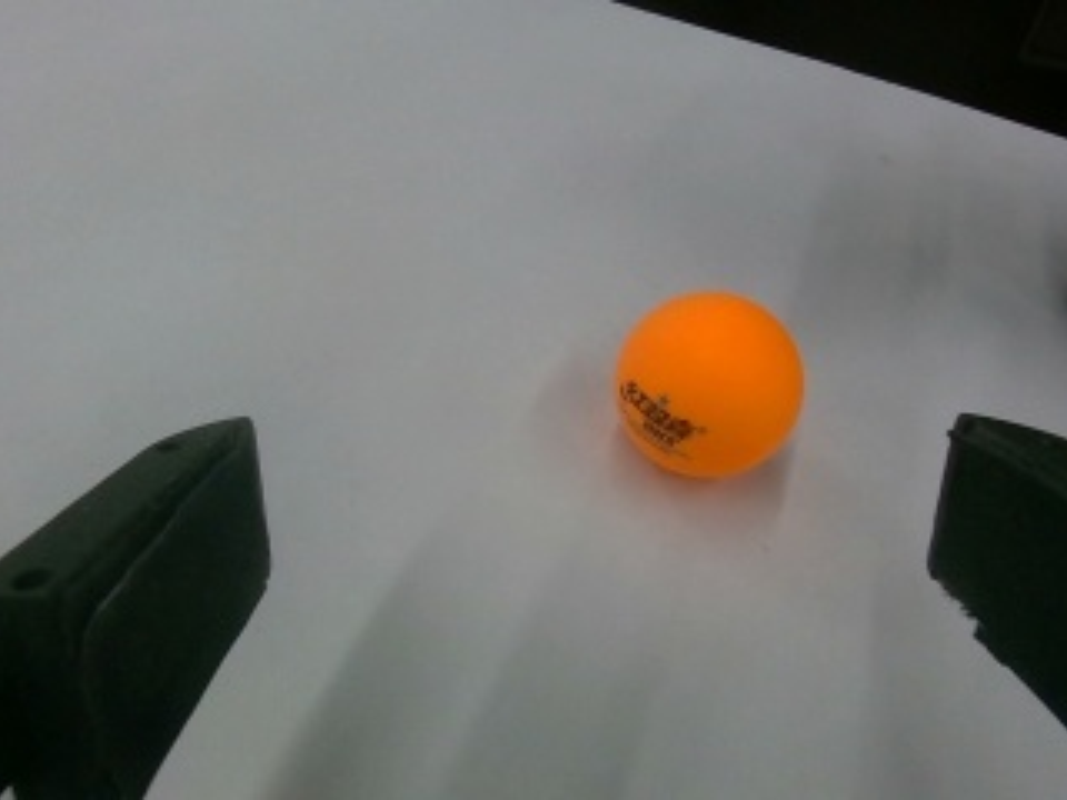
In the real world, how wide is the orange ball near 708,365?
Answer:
A grasp on the orange ball near 708,365 requires a jaw opening of about 3.7 cm.
